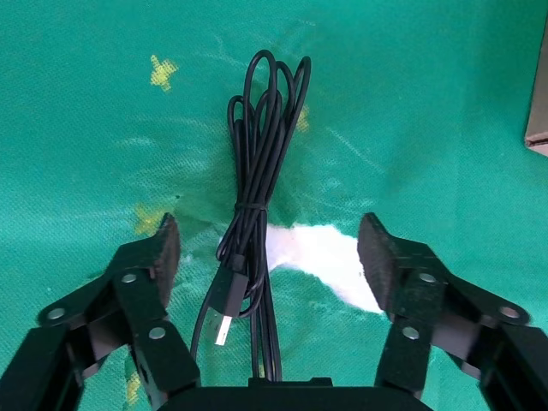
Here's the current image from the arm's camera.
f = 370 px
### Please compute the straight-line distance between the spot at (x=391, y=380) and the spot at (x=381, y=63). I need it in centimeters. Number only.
18.4

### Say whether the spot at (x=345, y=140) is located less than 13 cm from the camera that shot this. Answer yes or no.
no

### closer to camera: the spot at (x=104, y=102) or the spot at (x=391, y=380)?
spot at (x=391, y=380)

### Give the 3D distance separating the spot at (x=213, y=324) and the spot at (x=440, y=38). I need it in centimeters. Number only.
20.8

